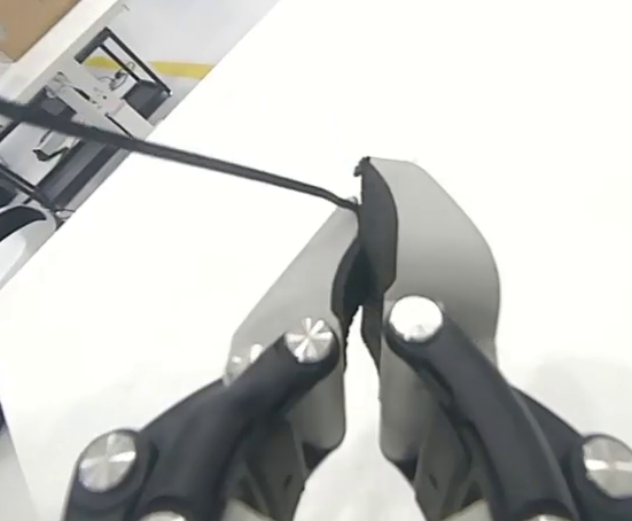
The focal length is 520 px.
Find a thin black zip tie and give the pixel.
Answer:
(112, 135)

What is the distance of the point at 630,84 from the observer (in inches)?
9.07

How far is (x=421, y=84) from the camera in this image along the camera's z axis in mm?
333

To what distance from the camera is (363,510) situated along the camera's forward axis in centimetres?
22.0

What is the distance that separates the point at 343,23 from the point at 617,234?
335mm

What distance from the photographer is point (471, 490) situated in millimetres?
72

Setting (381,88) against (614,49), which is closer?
(614,49)

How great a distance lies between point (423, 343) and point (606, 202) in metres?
0.179

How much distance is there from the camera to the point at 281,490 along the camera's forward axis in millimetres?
88

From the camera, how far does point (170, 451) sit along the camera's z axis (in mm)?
78

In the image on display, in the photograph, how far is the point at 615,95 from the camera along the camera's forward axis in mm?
233

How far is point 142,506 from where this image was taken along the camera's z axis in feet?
0.237

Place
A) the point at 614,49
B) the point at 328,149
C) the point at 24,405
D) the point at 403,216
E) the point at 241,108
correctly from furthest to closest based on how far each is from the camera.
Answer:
the point at 241,108
the point at 24,405
the point at 328,149
the point at 614,49
the point at 403,216

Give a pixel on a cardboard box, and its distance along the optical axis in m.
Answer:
[13, 0], 1.630 m

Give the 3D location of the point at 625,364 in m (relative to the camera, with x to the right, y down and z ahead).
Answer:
(0.115, 0.038, 0.179)

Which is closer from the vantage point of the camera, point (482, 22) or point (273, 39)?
point (482, 22)

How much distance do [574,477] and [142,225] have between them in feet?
1.420

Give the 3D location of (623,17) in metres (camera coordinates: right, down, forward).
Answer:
(0.177, -0.140, 0.253)
